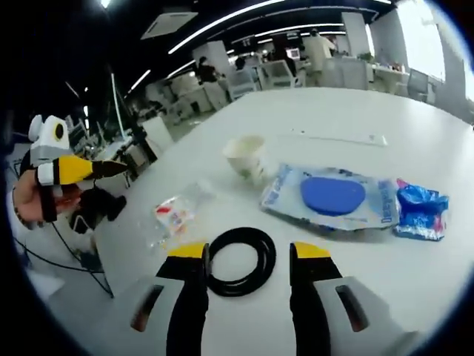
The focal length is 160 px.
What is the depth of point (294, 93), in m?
0.74
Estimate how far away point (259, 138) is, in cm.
26.9
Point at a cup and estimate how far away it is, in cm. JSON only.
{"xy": [247, 161], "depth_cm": 24.9}
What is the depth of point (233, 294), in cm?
15.2
